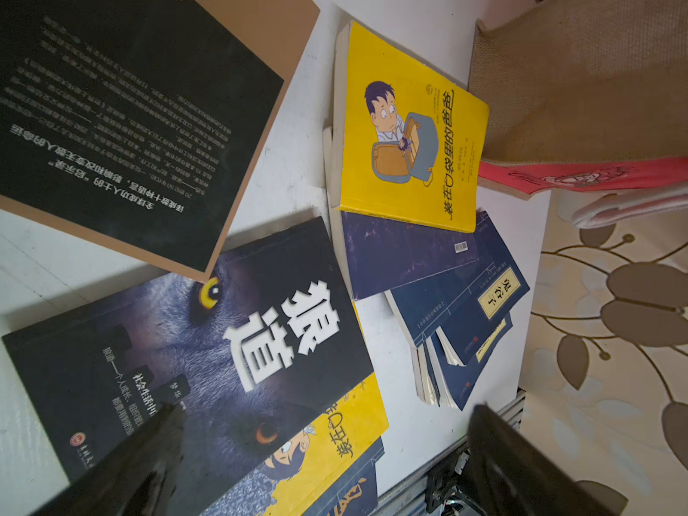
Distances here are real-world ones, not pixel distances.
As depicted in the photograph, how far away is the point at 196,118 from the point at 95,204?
0.074 m

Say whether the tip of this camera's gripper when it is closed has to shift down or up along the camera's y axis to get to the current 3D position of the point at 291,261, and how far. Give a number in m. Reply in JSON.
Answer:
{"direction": "up", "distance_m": 0.047}

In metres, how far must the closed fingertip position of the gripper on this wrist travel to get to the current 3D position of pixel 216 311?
0.138

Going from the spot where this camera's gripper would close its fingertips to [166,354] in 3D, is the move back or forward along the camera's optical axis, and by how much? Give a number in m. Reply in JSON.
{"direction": "forward", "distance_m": 0.086}

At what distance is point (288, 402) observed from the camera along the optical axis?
22.8cm

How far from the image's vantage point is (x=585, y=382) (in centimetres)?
65.8

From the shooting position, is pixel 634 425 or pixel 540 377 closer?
pixel 634 425

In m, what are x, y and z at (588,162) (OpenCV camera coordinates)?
(0.253, -0.093, 0.316)

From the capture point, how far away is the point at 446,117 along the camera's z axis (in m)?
0.320

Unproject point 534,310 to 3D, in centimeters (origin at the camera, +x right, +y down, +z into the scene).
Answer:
(45.8, 11.9, 73.0)

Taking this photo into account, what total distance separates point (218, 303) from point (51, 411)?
0.329ft

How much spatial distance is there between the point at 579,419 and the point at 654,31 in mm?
685

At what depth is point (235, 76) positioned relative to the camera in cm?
18.6

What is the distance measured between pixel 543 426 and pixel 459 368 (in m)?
0.496

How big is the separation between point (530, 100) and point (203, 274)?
41.3 centimetres

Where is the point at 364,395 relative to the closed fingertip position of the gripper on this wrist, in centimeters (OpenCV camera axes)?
(2.5, 8.0, 19.8)

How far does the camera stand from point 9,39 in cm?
12.3

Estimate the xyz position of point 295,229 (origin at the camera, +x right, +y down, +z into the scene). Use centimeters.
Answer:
(-4.2, -2.3, 24.2)

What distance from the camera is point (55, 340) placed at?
0.149m

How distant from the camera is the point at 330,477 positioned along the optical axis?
0.265 m

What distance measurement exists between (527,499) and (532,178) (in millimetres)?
453

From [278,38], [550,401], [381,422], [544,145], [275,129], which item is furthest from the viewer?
[550,401]

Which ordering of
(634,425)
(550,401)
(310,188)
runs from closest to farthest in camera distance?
(310,188) < (634,425) < (550,401)

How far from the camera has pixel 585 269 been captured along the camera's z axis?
661 mm

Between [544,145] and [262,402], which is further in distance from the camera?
[544,145]

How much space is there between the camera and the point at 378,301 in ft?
1.112

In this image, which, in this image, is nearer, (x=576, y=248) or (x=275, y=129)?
(x=275, y=129)
